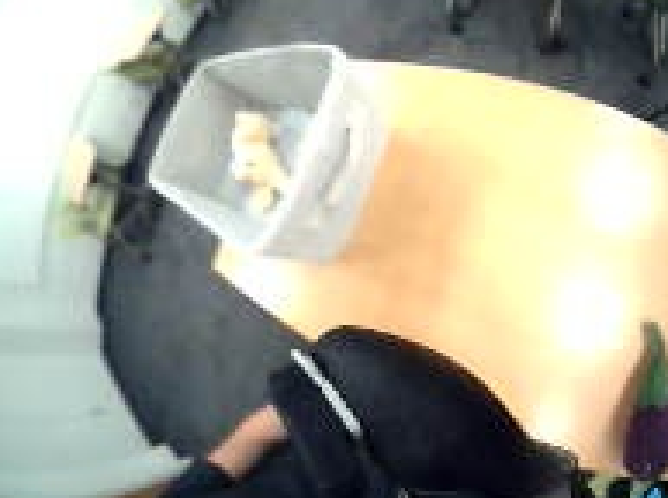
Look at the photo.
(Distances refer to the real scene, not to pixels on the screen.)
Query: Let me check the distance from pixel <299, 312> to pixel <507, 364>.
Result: 0.305 meters
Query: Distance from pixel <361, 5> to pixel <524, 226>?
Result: 1.765 meters
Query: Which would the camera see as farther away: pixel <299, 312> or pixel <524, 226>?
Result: pixel <299, 312>
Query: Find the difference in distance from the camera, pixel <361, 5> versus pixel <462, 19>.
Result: 0.264 meters
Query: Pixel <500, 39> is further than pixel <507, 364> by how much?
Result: 0.605 meters
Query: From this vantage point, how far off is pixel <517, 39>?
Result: 0.870 meters
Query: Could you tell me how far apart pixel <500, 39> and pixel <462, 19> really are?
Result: 0.241 meters
